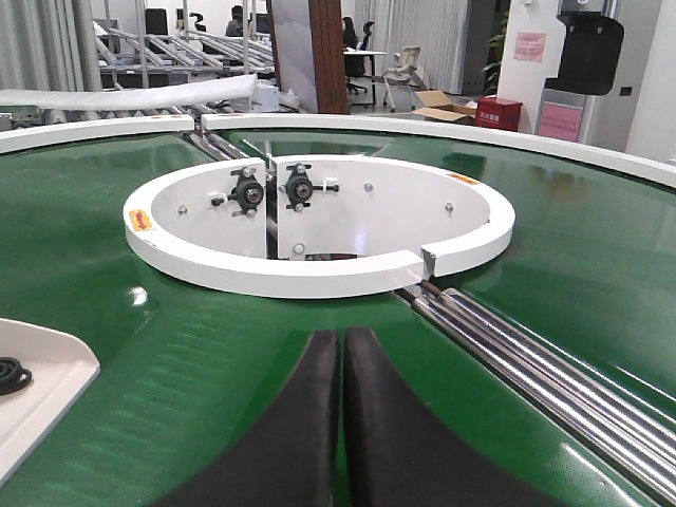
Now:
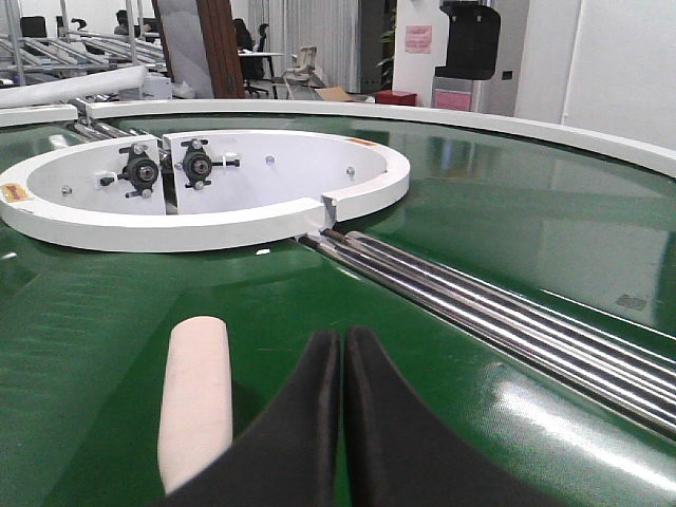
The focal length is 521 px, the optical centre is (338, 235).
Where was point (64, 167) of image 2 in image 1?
[182, 189]
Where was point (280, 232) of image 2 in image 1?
[379, 286]
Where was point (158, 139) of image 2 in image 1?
[266, 163]
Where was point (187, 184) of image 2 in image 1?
[288, 205]
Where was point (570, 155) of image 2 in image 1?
out of view
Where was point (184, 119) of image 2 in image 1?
[289, 133]
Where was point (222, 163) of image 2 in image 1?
[322, 187]
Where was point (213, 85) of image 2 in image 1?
[318, 97]
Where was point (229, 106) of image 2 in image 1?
[332, 122]
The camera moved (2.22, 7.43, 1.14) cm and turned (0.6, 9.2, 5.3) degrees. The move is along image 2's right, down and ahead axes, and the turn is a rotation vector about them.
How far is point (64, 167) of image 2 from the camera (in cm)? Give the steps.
Same point in image 1: (182, 189)
Lens distortion: small
Without the rotation = (182, 189) rotated by (-0.6, -9.2, -5.3) degrees = (82, 211)
Disparity in y = 211 − 167 = 44 px
Pixels from centre = 211 − 235 = -24 px
Depth = (focal length × move down − pixels from centre × move ahead) / disparity = (521 × 7.43 − (-24) × 1.14) / 44 = (3871.03 − (-27.36)) / 44 = 3898.39 / 44 = 88.6 cm
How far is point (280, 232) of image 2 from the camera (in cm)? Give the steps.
Same point in image 1: (379, 286)
Lens distortion: small
Without the rotation = (379, 286) rotated by (-0.6, -9.2, -5.3) degrees = (300, 291)
Disparity in y = 291 − 232 = 59 px
Pixels from centre = 291 − 235 = 56 px
Depth = (focal length × move down − pixels from centre × move ahead) / disparity = (521 × 7.43 − 56 × 1.14) / 59 = (3871.03 − 63.84) / 59 = 3807.19 / 59 = 64.5 cm
